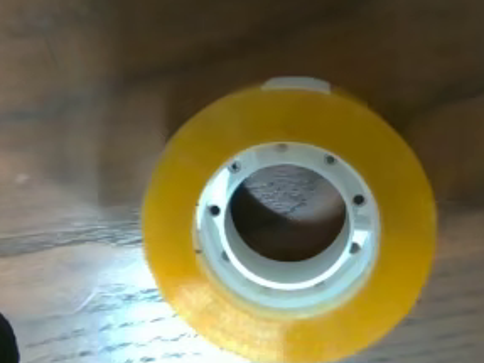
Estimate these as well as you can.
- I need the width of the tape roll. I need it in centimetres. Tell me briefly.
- About 5.5 cm across.
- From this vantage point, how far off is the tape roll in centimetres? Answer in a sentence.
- I'd estimate 10.7 cm.
